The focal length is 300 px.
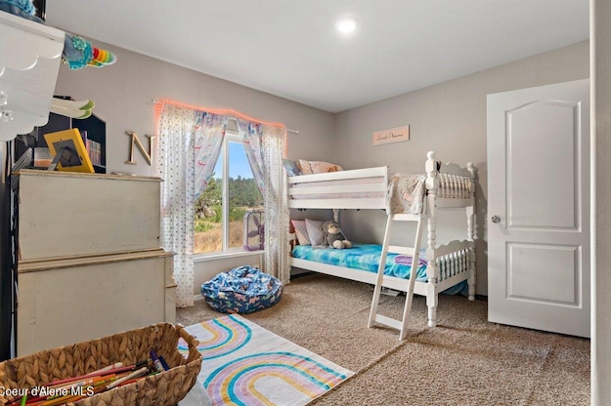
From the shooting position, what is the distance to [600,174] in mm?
800

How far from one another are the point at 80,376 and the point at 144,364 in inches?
5.7

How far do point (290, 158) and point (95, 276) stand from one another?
326cm

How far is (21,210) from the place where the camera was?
1.04 m

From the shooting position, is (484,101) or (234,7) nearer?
(234,7)

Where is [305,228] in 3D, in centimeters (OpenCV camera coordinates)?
(0, 36, 416)

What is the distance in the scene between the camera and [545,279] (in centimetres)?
241

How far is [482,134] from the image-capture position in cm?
326

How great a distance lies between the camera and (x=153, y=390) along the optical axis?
0.65 metres

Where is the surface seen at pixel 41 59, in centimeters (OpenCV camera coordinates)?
(-61, -33, 69)

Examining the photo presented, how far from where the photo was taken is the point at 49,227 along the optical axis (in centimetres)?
108

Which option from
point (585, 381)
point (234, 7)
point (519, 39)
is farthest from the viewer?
point (519, 39)

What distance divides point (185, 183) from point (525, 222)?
10.5ft

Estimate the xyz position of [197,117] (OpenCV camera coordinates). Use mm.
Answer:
(-1187, -946, 3287)

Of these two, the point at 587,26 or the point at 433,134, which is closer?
the point at 587,26

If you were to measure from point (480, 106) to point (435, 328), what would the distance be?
7.84 feet

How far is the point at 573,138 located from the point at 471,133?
1085 mm

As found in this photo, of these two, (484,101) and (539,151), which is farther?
(484,101)

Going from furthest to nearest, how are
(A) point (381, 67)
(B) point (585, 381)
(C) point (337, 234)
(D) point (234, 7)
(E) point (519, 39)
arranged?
(C) point (337, 234)
(A) point (381, 67)
(E) point (519, 39)
(D) point (234, 7)
(B) point (585, 381)

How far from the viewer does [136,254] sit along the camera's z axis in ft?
4.03

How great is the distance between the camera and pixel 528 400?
1.60m

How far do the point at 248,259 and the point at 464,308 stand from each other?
8.14 feet

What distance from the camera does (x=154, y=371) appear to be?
2.66 feet
